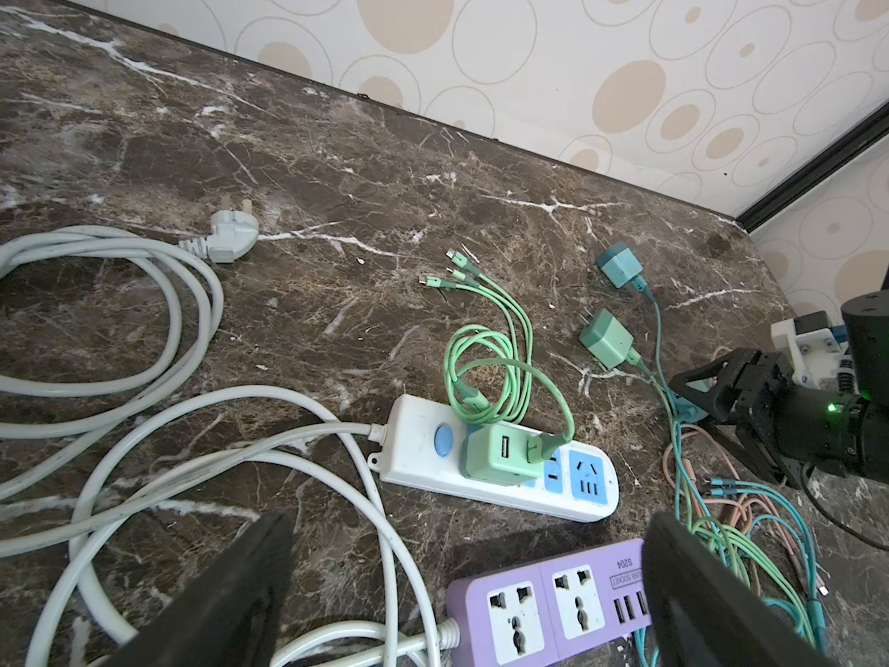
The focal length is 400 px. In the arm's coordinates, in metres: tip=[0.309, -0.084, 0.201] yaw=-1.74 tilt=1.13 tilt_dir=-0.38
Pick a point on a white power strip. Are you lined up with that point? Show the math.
White power strip: pixel (573, 493)
Going straight down, the gripper lands at: (327, 588)
Offset right in the image ≈ 0.166 m
Offset up in the image ≈ 0.057 m
Image right, in the arm's axes = (cos(yaw), sin(yaw)) = (cos(-1.74), sin(-1.74)) = (-0.168, -0.986)
Image up, in the arm's axes = (-sin(yaw), cos(yaw)) = (0.986, -0.168)
Move = offset right × image right + offset up × image up = 0.166 × (-0.168, -0.986) + 0.057 × (0.986, -0.168) = (0.028, -0.173) m
Target = tip + move = (0.309, -0.084) + (0.028, -0.173) = (0.337, -0.257) m
Length of the move = √(0.028² + (-0.173)²) = 0.175 m
Lined up (within 0.02 m)? 0.175 ≥ 0.02, so no
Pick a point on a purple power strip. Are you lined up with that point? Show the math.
Purple power strip: pixel (533, 613)
Going straight down, the gripper lands at: (327, 588)
Offset right in the image ≈ 0.122 m
Offset up in the image ≈ -0.013 m
Image right, in the arm's axes = (cos(yaw), sin(yaw)) = (cos(-1.74), sin(-1.74)) = (-0.168, -0.986)
Image up, in the arm's axes = (-sin(yaw), cos(yaw)) = (0.986, -0.168)
Move = offset right × image right + offset up × image up = 0.122 × (-0.168, -0.986) + (-0.013) × (0.986, -0.168) = (-0.033, -0.118) m
Target = tip + move = (0.309, -0.084) + (-0.033, -0.118) = (0.276, -0.202) m
Length of the move = √((-0.033)² + (-0.118)²) = 0.123 m
Lined up (within 0.02 m)? 0.123 ≥ 0.02, so no
